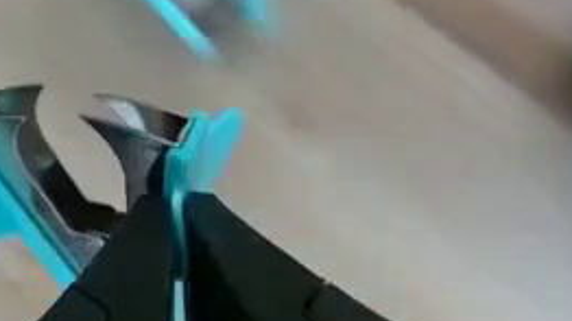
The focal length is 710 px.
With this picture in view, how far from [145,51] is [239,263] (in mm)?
105

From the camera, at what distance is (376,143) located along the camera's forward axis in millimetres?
171

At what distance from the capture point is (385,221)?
177 mm

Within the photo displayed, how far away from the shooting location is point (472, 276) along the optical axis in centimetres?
17.7

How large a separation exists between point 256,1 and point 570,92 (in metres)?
0.07

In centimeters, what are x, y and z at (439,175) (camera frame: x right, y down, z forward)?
(3.3, 0.3, 17.1)

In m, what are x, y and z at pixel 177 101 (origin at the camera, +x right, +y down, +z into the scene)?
(-0.027, -0.015, 0.177)

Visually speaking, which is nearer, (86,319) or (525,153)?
(86,319)

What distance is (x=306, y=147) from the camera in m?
0.17

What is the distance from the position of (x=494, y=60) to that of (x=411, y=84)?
17 millimetres

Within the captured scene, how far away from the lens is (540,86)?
16.2cm

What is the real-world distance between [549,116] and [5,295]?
0.15 m

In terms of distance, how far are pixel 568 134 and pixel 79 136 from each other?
11.4cm

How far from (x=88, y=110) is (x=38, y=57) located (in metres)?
0.02

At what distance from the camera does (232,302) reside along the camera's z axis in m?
0.08

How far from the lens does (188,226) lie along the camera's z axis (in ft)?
0.30

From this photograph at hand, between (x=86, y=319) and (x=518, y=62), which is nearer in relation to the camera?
(x=86, y=319)

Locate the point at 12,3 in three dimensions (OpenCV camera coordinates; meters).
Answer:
(-0.072, -0.042, 0.177)

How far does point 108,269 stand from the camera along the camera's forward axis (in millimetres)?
77

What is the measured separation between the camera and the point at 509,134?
166 mm
